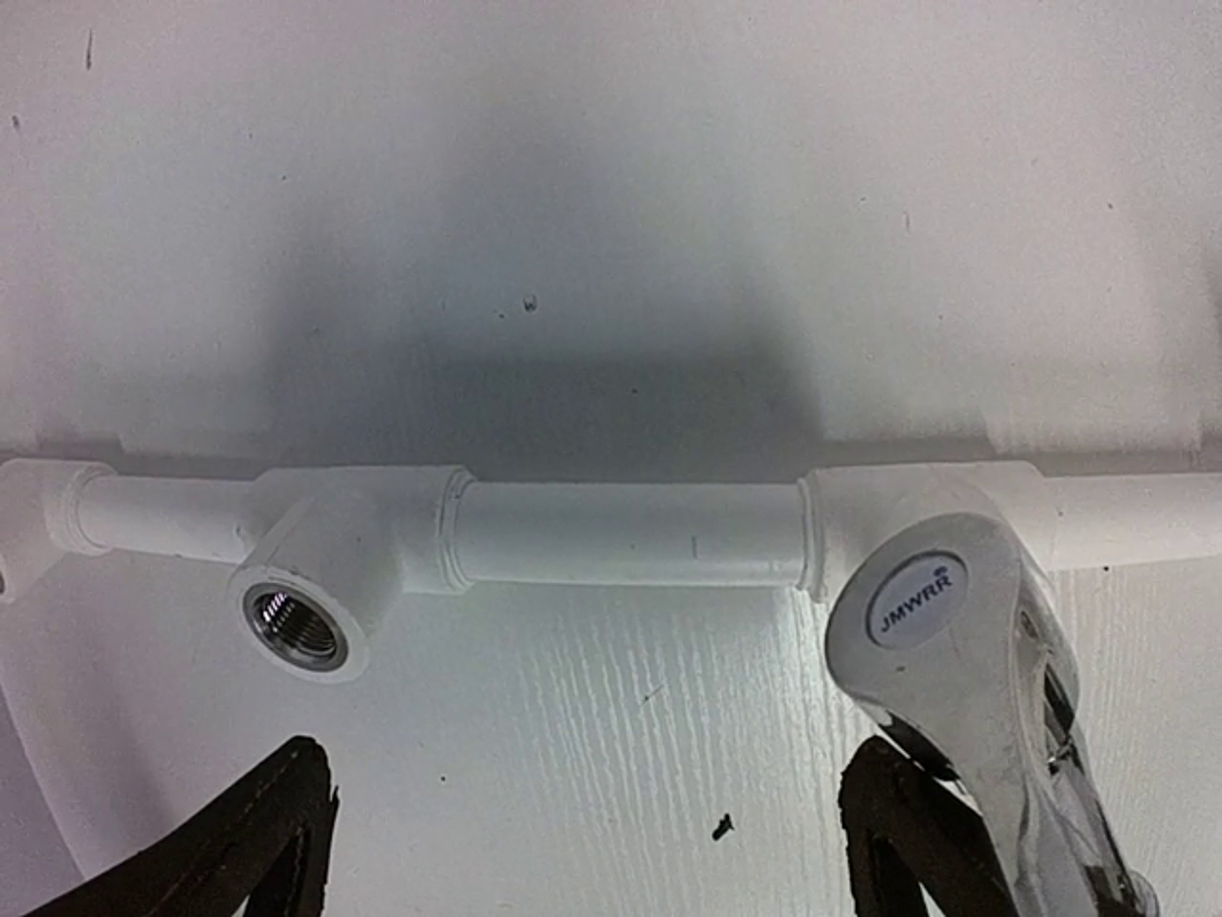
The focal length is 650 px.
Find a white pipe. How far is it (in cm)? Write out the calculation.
Position in the image: (520, 533)
Edge pixels: (455, 533), (806, 536)
Size in the image = √((806 - 455)² + (536 - 533)²) = 351 px
True size ≈ 8.4 cm
Depth = focal length × true size / size in the image = 650 × 8.4 / 351 = 15.6 cm
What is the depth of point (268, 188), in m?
0.186
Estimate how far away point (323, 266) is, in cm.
18.5
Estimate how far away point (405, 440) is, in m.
0.184
